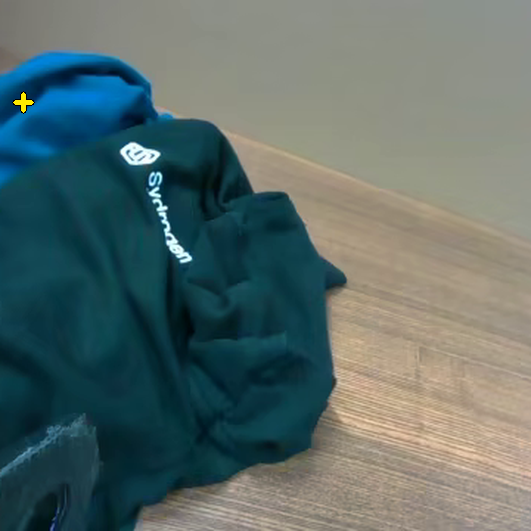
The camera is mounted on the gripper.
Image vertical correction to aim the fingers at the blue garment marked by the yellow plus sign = up
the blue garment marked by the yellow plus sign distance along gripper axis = 25.1 cm
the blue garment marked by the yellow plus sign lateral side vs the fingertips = left
